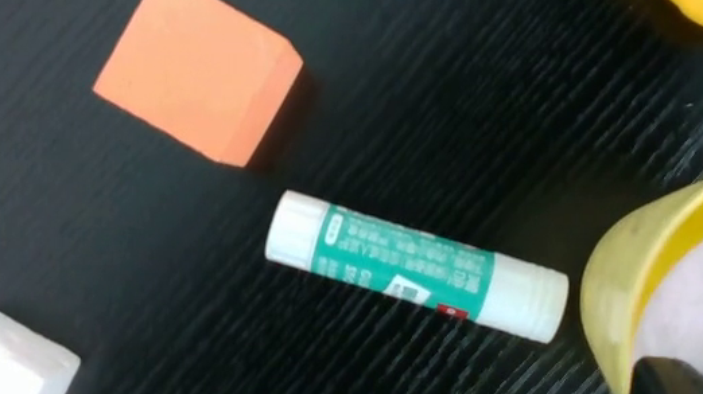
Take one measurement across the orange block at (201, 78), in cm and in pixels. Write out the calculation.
Physical size ~ 3.7 cm
Opposite edges: (169, 135), (240, 11)
Size in the image = sqrt((240 - 169)**2 + (135 - 11)**2) = 143 px
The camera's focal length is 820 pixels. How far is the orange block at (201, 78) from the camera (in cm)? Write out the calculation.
Distance = focal length * physical size / size in the image = 820 * 3.7 / 143 = 21.2 cm
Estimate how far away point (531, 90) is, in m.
0.252
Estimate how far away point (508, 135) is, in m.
0.252
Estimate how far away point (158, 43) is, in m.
0.217
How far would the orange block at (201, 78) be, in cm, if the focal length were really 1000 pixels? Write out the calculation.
Distance = focal length * physical size / size in the image = 1000 * 3.7 / 143 = 25.9 cm
